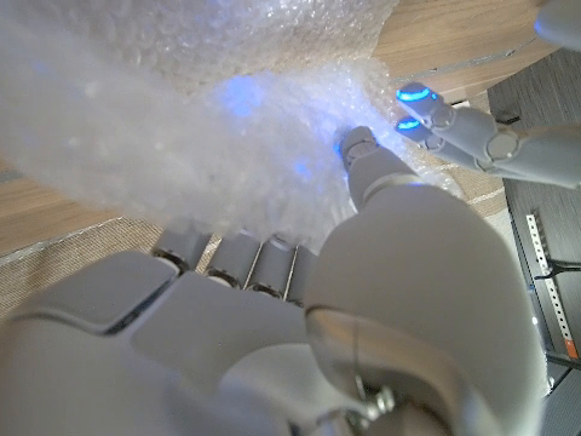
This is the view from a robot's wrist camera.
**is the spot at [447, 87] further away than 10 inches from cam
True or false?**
true

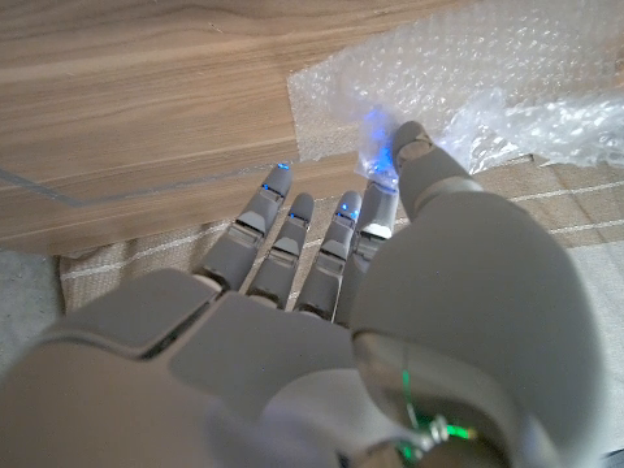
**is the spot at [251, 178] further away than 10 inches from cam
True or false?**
true

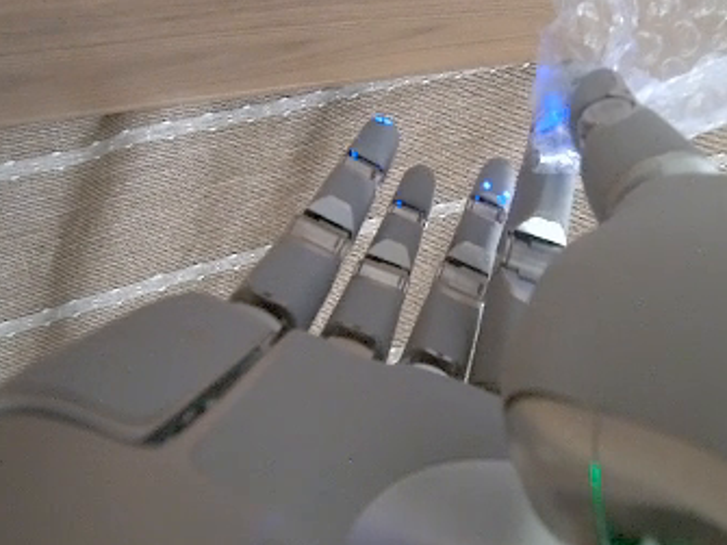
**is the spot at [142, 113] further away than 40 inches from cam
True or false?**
false

